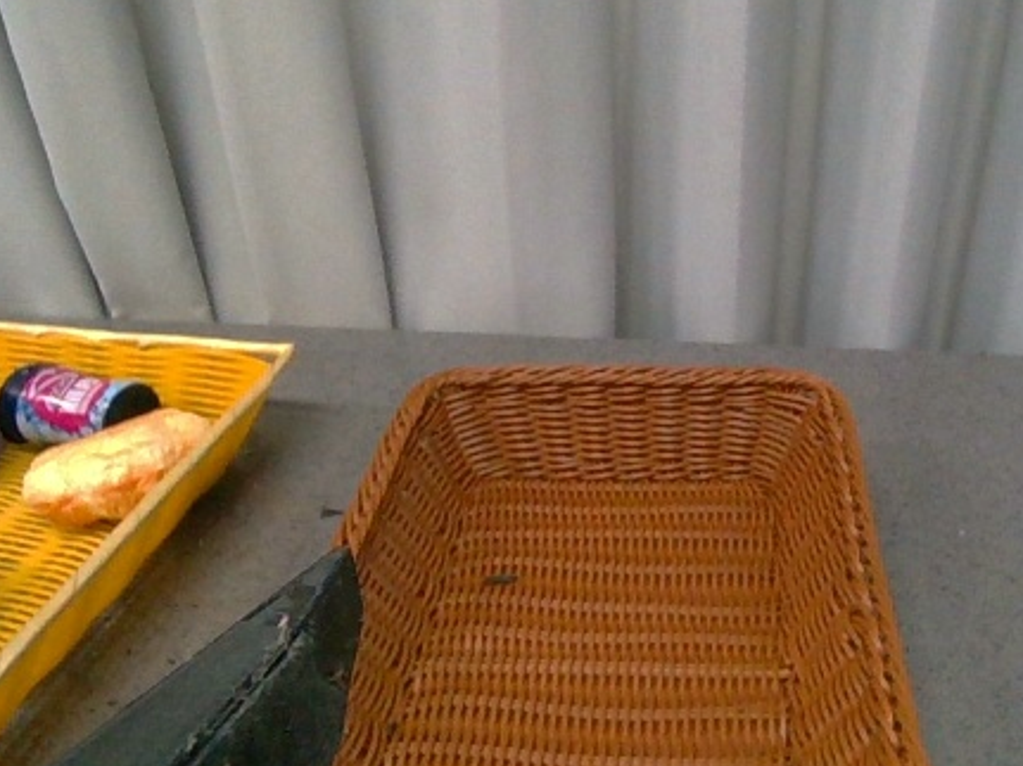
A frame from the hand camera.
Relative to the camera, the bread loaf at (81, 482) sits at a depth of 49.4 centimetres.
